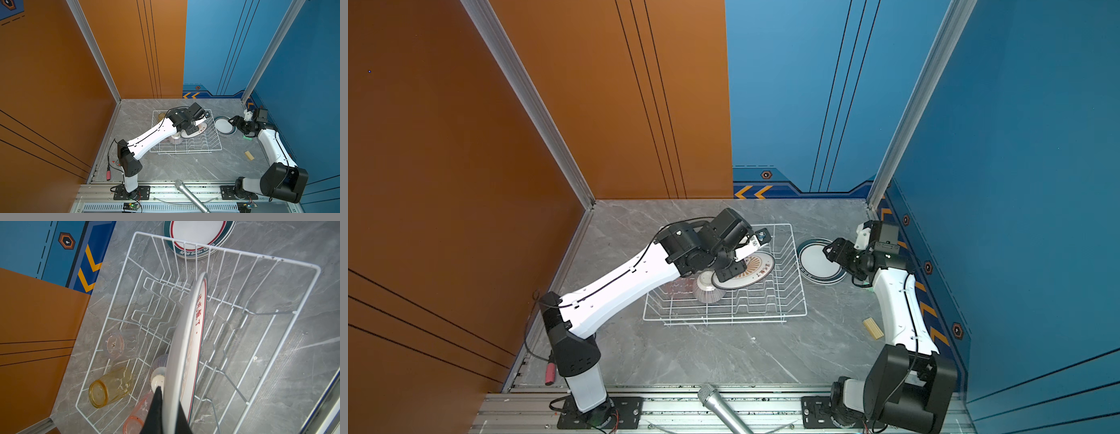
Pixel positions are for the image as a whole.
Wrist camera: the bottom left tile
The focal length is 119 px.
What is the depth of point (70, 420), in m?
0.500
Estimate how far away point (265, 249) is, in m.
0.274
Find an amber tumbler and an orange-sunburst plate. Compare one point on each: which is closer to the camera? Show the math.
Amber tumbler: at (110, 387), depth ≈ 29.7 cm
Orange-sunburst plate: at (184, 350), depth ≈ 7.7 cm
Comparison: 7.7 < 29.7
Closer: orange-sunburst plate
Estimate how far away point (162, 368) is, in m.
0.282
